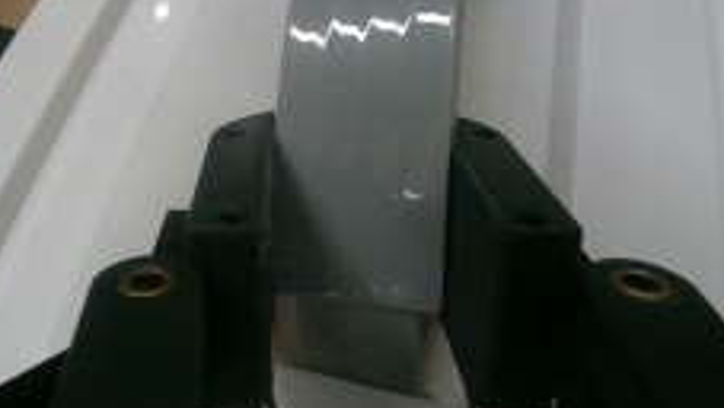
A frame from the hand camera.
Estimate how far from the lens the point at 199,253 is.
Options: 2.9 inches | 4.7 inches

2.9 inches

Estimate how far from the lens the point at 387,231 is.
Options: 3.8 inches | 1.8 inches

3.8 inches

Estimate how far from the lens the point at 508,342 is.
Options: 3.2 inches | 28.9 inches | 6.6 inches | 13.8 inches

3.2 inches

